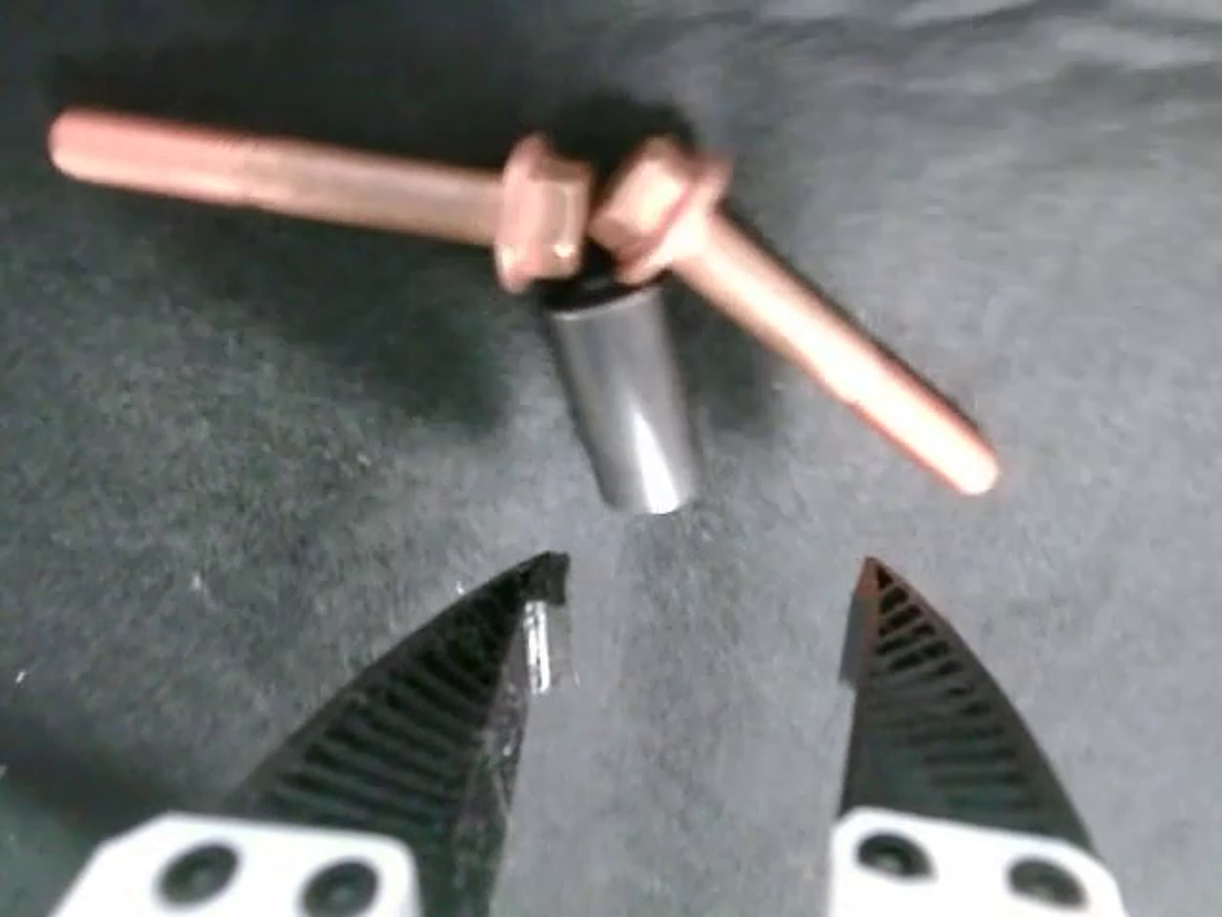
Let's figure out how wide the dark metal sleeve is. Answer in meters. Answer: Roughly 0.018 meters
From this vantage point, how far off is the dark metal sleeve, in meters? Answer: Roughly 0.131 meters
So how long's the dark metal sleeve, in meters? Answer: Roughly 0.039 meters
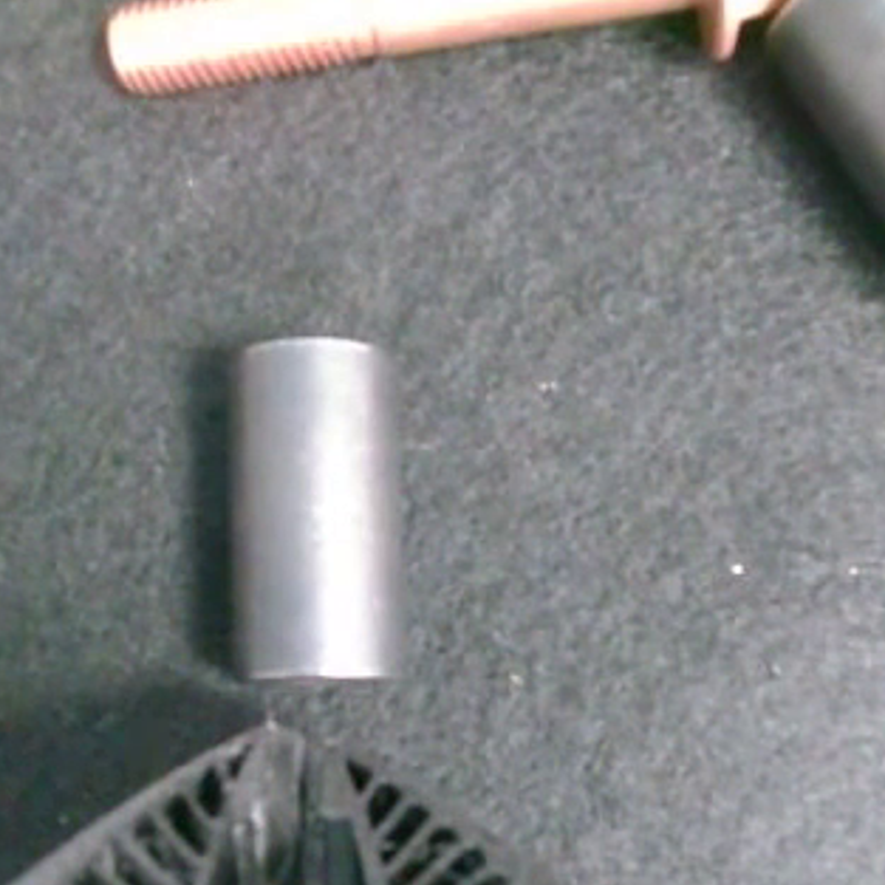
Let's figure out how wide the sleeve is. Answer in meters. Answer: Roughly 0.018 meters
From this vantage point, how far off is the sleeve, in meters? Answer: Roughly 0.133 meters
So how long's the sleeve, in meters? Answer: Roughly 0.036 meters
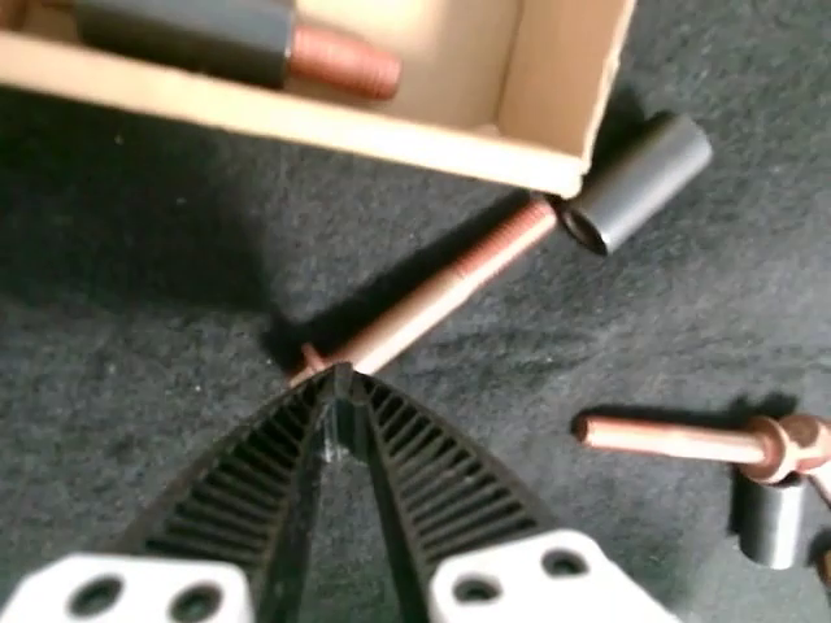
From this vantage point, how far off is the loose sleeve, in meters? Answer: Roughly 0.130 meters
